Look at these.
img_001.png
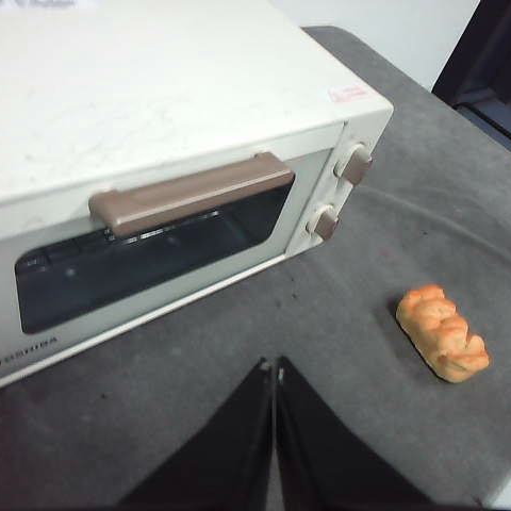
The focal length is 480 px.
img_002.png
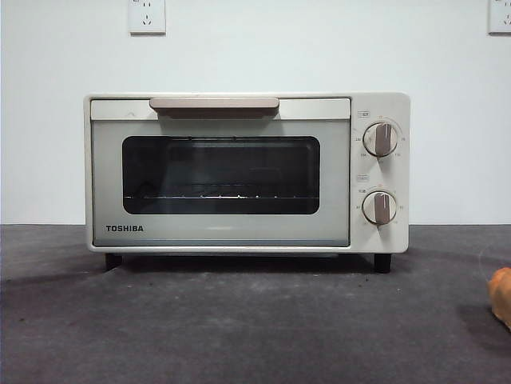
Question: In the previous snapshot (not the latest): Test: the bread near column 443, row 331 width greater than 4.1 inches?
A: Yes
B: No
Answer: B

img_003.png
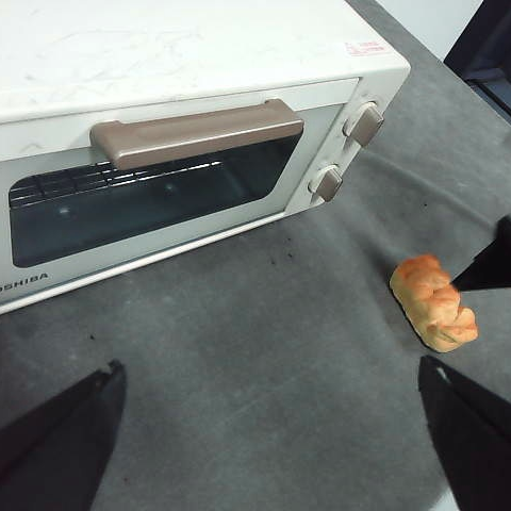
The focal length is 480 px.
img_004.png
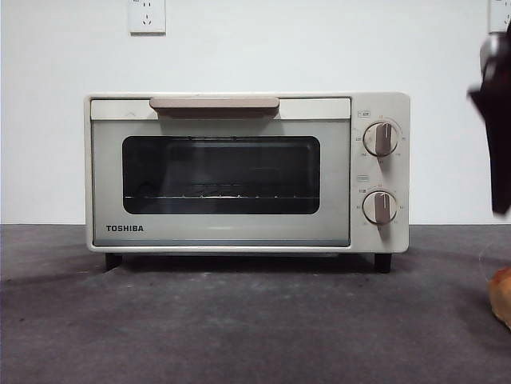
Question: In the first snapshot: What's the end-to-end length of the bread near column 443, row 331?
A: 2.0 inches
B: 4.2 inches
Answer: B

